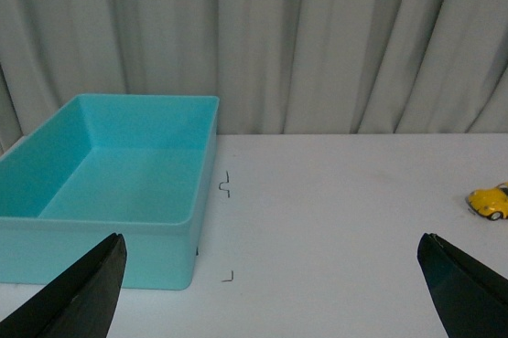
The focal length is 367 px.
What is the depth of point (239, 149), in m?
0.660
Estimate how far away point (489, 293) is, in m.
0.076
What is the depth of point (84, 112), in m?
0.596
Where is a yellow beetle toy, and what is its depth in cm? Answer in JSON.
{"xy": [500, 200], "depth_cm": 47.3}
